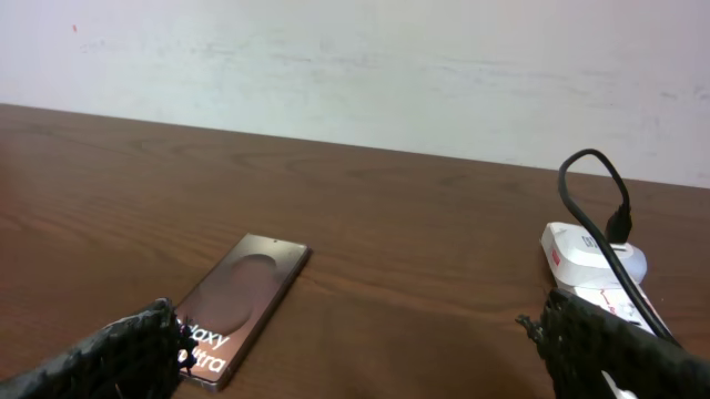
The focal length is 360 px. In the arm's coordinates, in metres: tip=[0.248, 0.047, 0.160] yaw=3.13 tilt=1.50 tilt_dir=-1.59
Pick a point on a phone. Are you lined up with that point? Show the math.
Phone: pixel (227, 306)
Spot straight below the gripper: below the picture
Offset right in the picture ≈ -0.104 m
Offset up in the picture ≈ 0.158 m
Picture right, in the arm's axes = (cos(yaw), sin(yaw)) = (cos(3.13), sin(3.13)) = (-1.000, 0.012)
Picture up, in the arm's axes = (-sin(yaw), cos(yaw)) = (-0.012, -1.000)
Move = offset right × picture right + offset up × picture up = -0.104 × (-1.000, 0.012) + 0.158 × (-0.012, -1.000) = (0.102, -0.159) m
Target = tip + move = (0.248, 0.047) + (0.102, -0.159) = (0.350, -0.112) m
Length of the move = √(0.102² + (-0.159)²) = 0.189 m
Lined up (within 0.02 m)? 0.189 ≥ 0.02, so no
